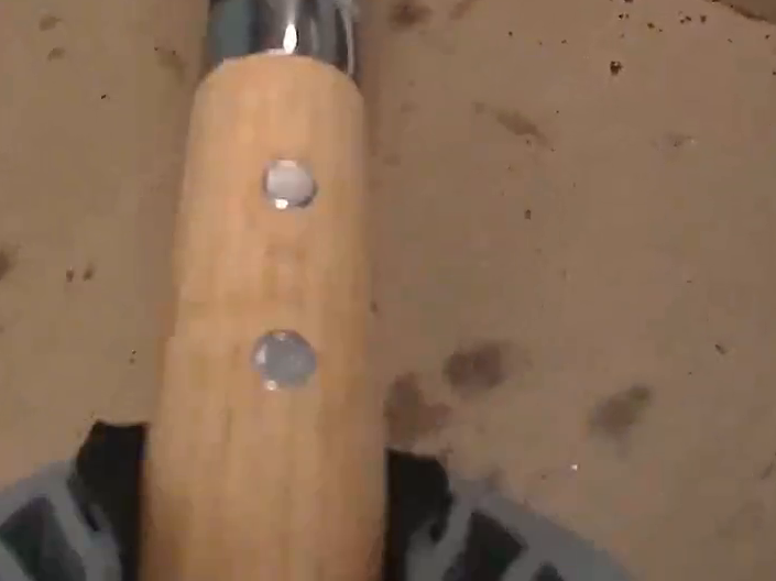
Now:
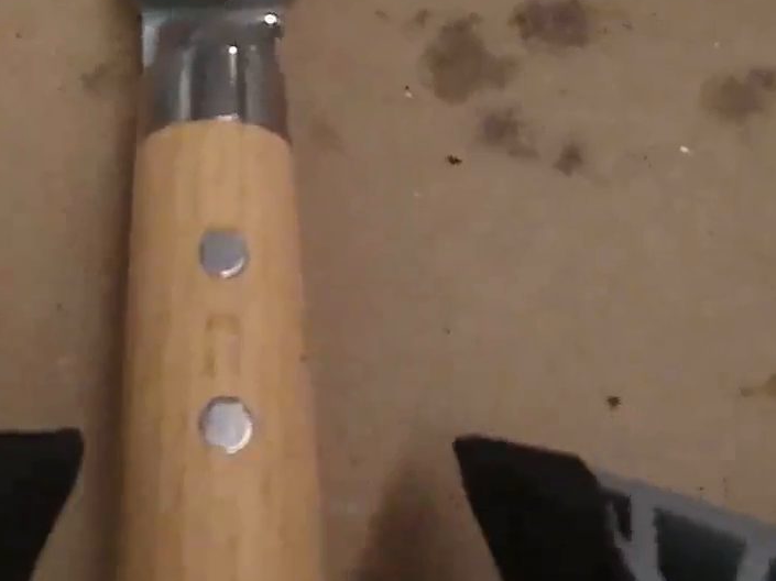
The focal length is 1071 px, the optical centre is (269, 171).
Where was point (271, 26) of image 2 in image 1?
hidden
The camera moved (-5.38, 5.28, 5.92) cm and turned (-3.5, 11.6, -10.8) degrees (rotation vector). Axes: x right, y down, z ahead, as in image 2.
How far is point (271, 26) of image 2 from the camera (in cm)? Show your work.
Match in image 1: hidden, so can't triangulate
Depth by eye ≈ 15.8 cm
